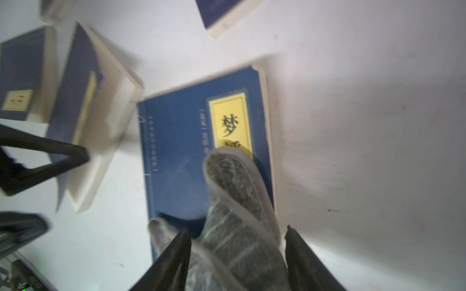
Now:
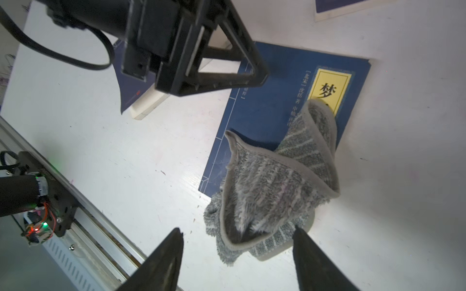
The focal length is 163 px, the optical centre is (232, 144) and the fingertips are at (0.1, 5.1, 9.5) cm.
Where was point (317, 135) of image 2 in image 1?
[232, 203]
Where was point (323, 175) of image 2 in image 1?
[262, 263]
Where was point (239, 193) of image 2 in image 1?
out of view
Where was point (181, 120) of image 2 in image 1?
[121, 201]
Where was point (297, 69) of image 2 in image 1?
[190, 113]
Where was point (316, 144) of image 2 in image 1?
[237, 213]
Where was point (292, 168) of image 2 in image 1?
[210, 271]
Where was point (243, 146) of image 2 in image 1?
[170, 237]
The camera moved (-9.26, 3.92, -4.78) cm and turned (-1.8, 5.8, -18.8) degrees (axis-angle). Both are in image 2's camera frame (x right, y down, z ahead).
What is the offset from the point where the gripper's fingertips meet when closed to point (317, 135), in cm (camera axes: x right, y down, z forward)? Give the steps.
Same point in image 1: (232, 203)
Lens distortion: small
Corrected for the turn = (232, 203) rotated by (1.8, -5.8, 18.8) degrees = (198, 192)
Shift in x = 198 - 317 = -119 px
Pixels from centre = 198 - 232 = -34 px
Depth = (focal length × move right - pixels from centre × move ahead) / shift = (163 × (-9.26) - (-34) × (-4.78)) / (-119) = (-1509.38 - 162.52) / (-119) = -1671.9 / (-119) = 14.0 cm
Right of the camera = (x - centre x) × depth / focal length = (317 - 232) × 14.0 / 163 = 7.3 cm
Down from the camera = (y - centre y) × depth / focal length = (135 - 144) × 14.0 / 163 = -0.8 cm
From the fingertips = (right, down, depth) - fingertips = (7.3, -0.8, 14.0) - (0.1, 5.1, 9.5) = (7.2, -5.9, 4.5) cm
Between the fingers? no
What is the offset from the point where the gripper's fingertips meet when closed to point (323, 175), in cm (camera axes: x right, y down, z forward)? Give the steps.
Same point in image 1: (262, 263)
Lens distortion: small
Corrected for the turn = (262, 263) rotated by (1.8, -5.8, 18.8) degrees = (207, 256)
Shift in x = 207 - 323 = -116 px
Pixels from centre = 207 - 232 = -25 px
Depth = (focal length × move right - pixels from centre × move ahead) / shift = (163 × (-9.26) - (-25) × (-4.78)) / (-116) = (-1509.38 - 119.5) / (-116) = -1628.88 / (-116) = 14.0 cm
Right of the camera ≈ 7.8 cm
Down from the camera ≈ 2.5 cm
From the fingertips = (right, down, depth) - fingertips = (7.8, 2.5, 14.0) - (0.1, 5.1, 9.5) = (7.7, -2.6, 4.5) cm
Between the fingers? no
